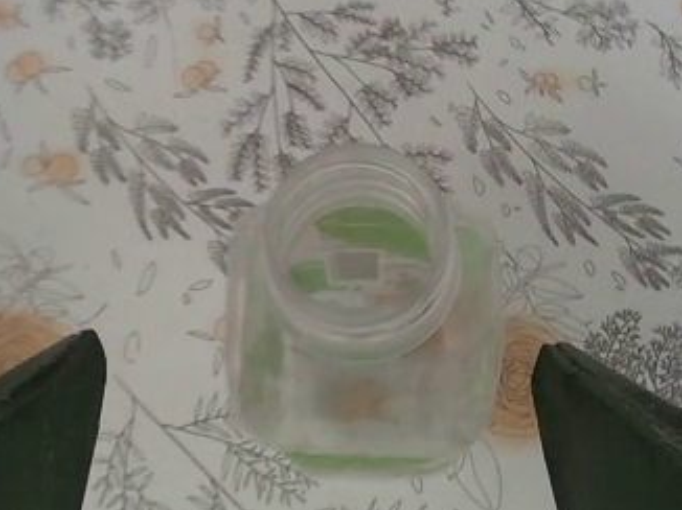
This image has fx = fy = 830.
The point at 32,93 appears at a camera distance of 316 mm.
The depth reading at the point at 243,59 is 316 mm.
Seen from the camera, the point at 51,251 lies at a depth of 295 mm.
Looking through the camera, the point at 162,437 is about 273 mm away.
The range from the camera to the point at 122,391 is 279 mm.
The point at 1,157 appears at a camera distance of 308 mm.
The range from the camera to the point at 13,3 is 329 mm.
